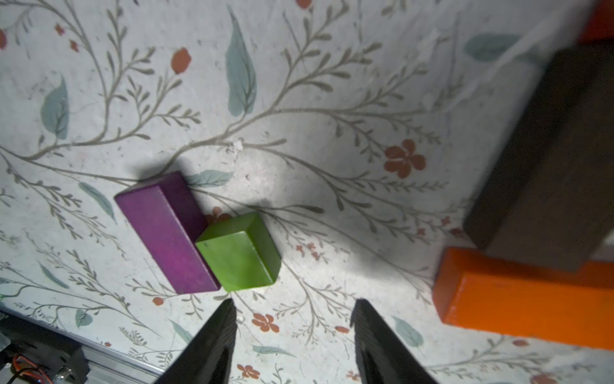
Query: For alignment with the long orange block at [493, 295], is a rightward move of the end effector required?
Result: yes
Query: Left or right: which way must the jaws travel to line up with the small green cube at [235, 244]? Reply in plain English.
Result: In this image, the small green cube at [235, 244] sits on the gripper's left.
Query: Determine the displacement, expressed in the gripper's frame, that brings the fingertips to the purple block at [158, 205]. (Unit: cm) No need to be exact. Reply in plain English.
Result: The TCP reaches the purple block at [158, 205] after a tool-frame translation of 6 cm to the left, 4 cm up and 2 cm forward.
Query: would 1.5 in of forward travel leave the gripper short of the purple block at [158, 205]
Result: no
